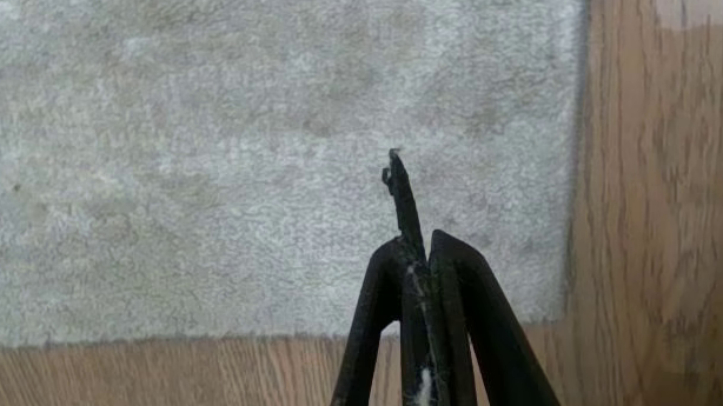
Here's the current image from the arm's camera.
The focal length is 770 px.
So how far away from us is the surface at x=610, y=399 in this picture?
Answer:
51.1 centimetres
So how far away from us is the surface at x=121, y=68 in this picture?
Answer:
44.2 centimetres
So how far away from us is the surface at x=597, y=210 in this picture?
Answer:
47.1 centimetres
